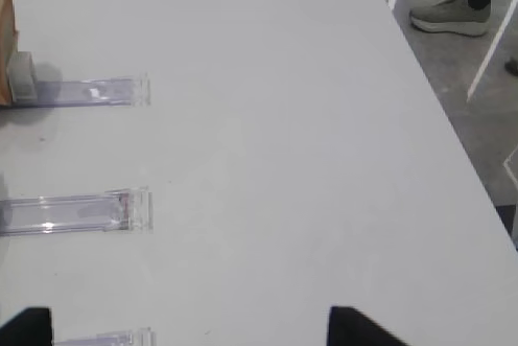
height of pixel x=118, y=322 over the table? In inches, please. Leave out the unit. 0.0
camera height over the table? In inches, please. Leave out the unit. 12.3
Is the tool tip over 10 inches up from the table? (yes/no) No
